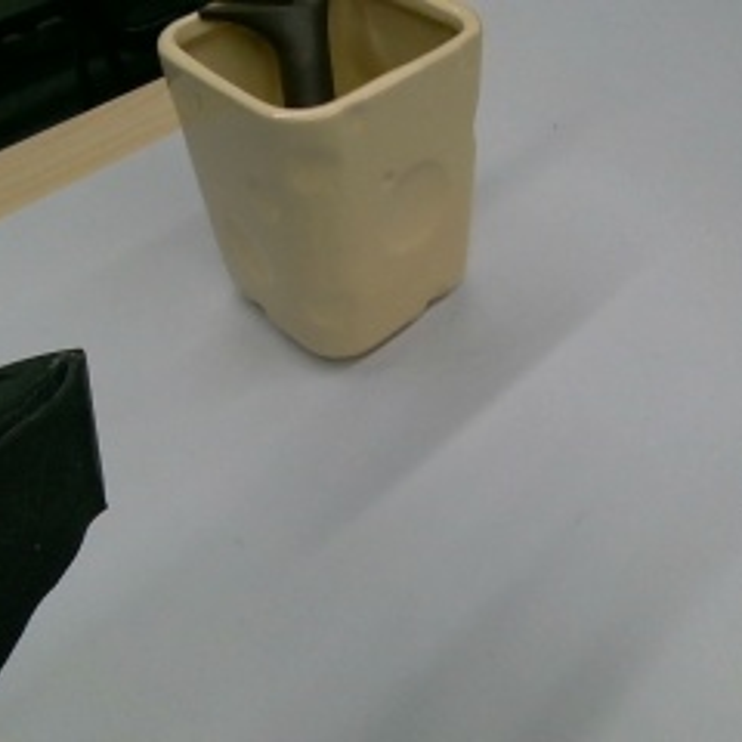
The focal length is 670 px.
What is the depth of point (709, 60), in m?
0.387
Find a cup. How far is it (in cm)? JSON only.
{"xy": [338, 177], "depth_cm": 19.3}
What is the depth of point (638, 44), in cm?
40.2
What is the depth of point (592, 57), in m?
0.397
